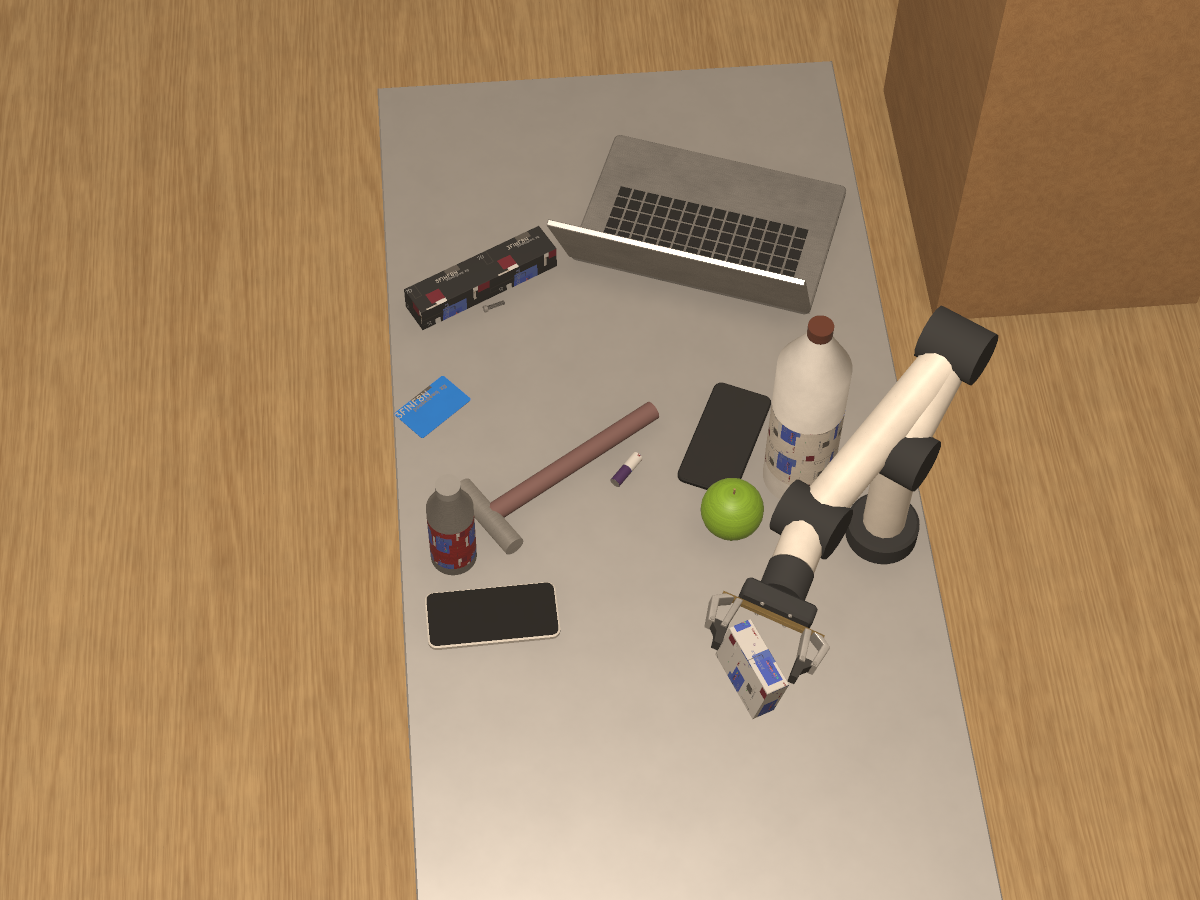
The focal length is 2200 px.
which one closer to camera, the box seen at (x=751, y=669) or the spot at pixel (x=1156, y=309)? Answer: the box seen at (x=751, y=669)
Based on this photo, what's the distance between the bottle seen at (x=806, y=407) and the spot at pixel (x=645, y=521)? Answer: around 0.28 metres
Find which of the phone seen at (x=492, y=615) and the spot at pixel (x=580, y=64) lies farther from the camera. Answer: the spot at pixel (x=580, y=64)
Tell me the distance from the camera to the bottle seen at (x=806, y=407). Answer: around 2.56 metres
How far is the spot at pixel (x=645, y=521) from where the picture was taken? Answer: around 2.72 metres
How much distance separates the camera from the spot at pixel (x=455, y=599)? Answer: around 2.65 metres
